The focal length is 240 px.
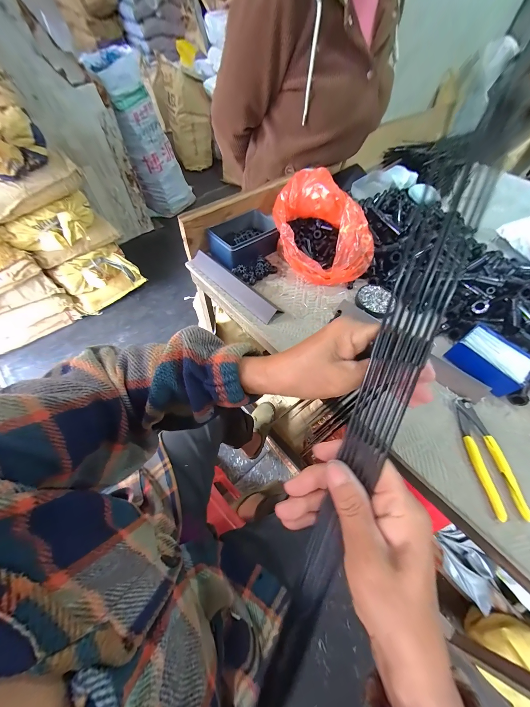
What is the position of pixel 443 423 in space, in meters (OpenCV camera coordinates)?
(0.285, 0.111, 0.390)

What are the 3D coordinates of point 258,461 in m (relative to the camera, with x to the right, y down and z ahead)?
(-0.028, 0.477, 1.085)

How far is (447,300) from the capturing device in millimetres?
501

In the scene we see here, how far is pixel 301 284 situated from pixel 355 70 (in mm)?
473

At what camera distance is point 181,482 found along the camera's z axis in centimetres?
50.2

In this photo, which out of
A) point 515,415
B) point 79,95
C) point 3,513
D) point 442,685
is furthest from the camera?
point 79,95

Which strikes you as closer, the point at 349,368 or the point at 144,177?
the point at 349,368

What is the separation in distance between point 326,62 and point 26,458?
82.4 cm

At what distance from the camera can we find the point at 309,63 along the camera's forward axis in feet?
1.66

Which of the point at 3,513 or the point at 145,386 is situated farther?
the point at 145,386

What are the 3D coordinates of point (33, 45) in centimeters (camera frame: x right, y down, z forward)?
(-122.2, -162.7, 129.1)

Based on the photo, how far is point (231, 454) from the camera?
1.11m

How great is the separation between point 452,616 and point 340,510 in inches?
47.54

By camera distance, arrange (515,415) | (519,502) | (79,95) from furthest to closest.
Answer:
(79,95) → (515,415) → (519,502)

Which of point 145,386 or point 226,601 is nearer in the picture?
point 145,386

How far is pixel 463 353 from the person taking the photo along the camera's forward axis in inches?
17.14

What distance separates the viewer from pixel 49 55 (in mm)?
1312

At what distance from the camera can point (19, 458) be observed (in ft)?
0.59

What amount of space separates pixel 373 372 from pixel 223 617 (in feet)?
1.25

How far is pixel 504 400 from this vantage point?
42.4cm

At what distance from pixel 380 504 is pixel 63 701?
197 millimetres

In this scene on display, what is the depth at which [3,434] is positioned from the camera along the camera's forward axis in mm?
178

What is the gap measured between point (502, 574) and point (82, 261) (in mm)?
2240
